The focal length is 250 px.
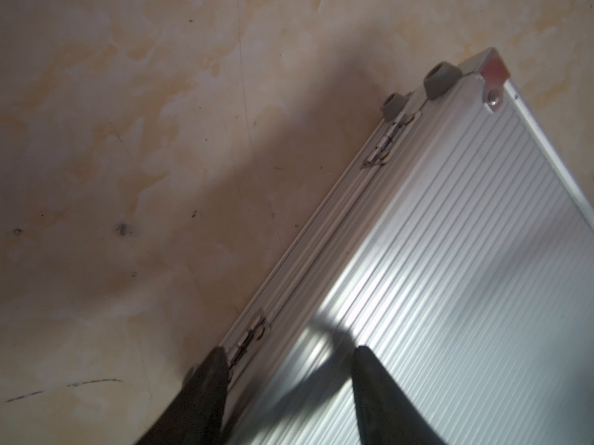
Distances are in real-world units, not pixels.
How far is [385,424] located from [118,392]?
0.131 meters

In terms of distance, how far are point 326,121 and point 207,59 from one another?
2.82 inches

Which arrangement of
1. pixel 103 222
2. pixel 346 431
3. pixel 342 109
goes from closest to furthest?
pixel 346 431 < pixel 103 222 < pixel 342 109

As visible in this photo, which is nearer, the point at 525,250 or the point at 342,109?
the point at 525,250

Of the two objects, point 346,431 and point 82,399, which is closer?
point 346,431

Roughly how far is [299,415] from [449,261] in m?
0.079

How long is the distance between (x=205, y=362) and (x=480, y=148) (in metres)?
0.131

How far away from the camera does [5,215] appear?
0.104 meters

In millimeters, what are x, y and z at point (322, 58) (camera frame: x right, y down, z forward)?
(15, -90, 145)

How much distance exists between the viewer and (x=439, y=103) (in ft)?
0.353

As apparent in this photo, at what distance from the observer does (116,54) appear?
11.3cm

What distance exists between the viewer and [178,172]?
0.409 feet

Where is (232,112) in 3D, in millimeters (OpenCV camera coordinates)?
(-35, -55, 131)

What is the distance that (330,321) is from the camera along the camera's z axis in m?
0.089

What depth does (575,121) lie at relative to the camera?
0.219 m

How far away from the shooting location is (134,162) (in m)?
0.118

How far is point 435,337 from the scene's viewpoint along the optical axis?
0.344 feet
